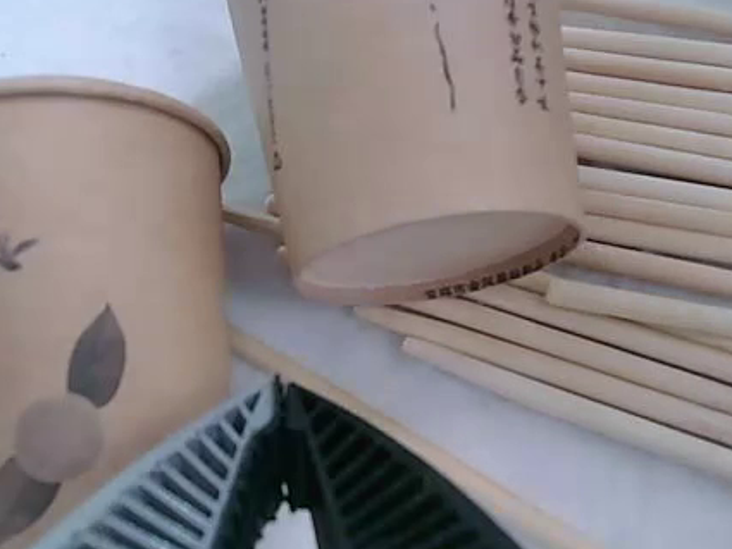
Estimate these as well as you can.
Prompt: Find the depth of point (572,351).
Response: 15.6 cm from the camera.

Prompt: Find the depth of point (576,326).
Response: 15.9 cm from the camera.

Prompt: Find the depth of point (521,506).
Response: 15.1 cm from the camera.

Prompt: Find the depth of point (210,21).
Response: 18.1 cm from the camera.

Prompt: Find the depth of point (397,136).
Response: 11.6 cm from the camera.

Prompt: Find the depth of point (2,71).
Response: 18.5 cm from the camera.

